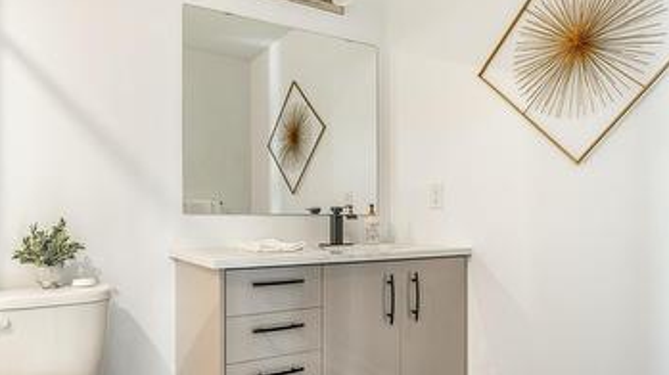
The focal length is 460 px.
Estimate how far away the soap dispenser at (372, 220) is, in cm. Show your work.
Edges: (371, 202), (372, 243)
Physical size ≈ 21.6 cm
Size in the image = √((372 − 371)² + (243 − 202)²) = 41 px
Distance = focal length × physical size / size in the image = 460 × 21.6 / 41 = 242.3 cm
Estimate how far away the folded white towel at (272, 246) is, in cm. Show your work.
Edges: (238, 244), (305, 246)
Physical size ≈ 28.1 cm
Size in the image = √((305 − 238)² + (246 − 244)²) = 67 px
Distance = focal length × physical size / size in the image = 460 × 28.1 / 67 = 192.9 cm
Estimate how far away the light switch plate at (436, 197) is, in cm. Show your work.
Edges: (435, 182), (435, 209)
Physical size ≈ 13.8 cm
Size in the image = 209 − 182 = 27 px
Distance = focal length × physical size / size in the image = 460 × 13.8 / 27 = 235.1 cm
